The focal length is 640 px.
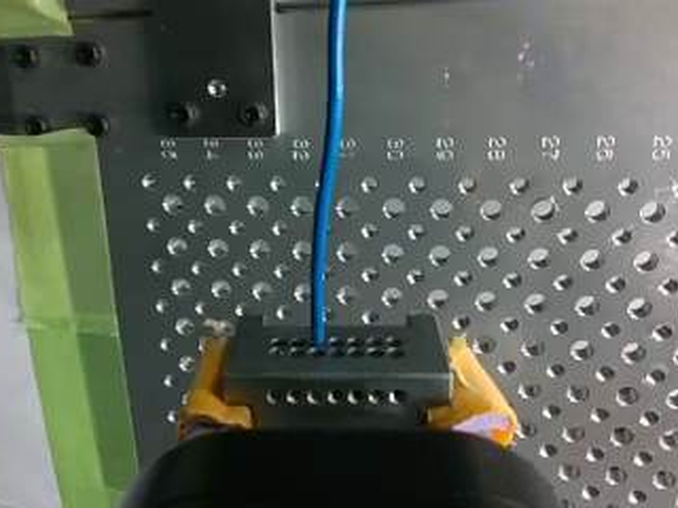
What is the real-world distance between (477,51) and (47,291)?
22.8 centimetres

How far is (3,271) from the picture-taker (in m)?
0.31

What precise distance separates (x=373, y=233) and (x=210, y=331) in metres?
0.09

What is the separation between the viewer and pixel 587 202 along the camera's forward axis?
25.6cm

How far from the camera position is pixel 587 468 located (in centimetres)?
28.7

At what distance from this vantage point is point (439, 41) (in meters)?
0.25

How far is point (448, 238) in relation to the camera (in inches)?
10.59

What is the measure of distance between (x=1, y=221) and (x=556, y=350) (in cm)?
26.4

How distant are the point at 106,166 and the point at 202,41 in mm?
73

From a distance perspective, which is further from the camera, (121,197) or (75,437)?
(75,437)

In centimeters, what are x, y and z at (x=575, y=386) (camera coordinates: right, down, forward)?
(10.3, 5.8, 27.9)

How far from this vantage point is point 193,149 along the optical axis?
0.28 meters

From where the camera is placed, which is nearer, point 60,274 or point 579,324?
point 579,324

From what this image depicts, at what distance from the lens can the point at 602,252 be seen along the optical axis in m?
0.26

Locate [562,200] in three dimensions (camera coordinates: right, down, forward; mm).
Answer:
(89, -21, 257)

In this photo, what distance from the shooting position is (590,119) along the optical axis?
247 mm

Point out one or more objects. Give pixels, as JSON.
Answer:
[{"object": "thin blue cable", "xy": [325, 212]}]

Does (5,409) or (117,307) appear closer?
(117,307)
